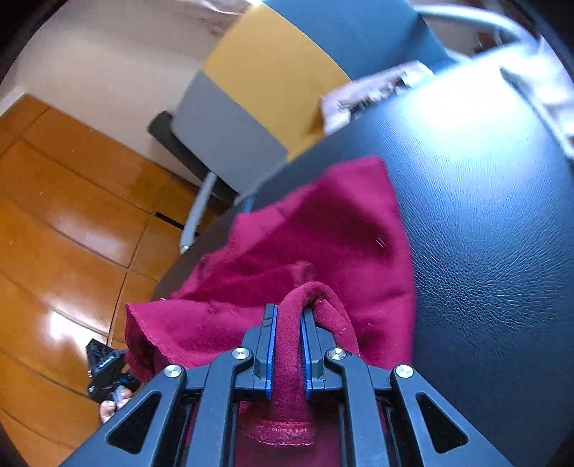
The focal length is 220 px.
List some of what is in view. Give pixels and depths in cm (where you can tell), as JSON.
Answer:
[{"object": "dark leather-textured tabletop", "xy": [484, 234]}, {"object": "chair", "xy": [258, 79], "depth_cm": 61.3}, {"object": "pale cloth", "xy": [370, 90], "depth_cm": 46.8}, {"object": "crimson garment", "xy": [323, 234]}]

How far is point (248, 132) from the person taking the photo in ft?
2.622

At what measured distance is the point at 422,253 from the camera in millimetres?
117

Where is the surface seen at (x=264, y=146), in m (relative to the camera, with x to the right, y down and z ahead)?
(-0.094, -0.425, 0.841)

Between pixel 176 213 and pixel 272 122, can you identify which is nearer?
pixel 272 122

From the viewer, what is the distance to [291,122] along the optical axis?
73.4 cm

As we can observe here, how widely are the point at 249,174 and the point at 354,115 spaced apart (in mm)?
598

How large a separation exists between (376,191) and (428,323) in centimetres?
10.0

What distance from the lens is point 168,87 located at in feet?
2.666

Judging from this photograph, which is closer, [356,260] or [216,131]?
[356,260]

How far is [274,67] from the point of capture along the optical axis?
0.568m

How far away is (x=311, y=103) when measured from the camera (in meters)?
0.658

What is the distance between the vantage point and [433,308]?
98 mm

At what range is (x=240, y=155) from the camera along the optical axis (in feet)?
2.932

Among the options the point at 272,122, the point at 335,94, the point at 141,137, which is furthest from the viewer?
the point at 141,137

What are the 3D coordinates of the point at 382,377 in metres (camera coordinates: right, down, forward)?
(0.036, 0.048, 0.067)

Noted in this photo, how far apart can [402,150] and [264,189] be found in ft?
0.758

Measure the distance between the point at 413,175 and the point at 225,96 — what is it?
2.774 feet
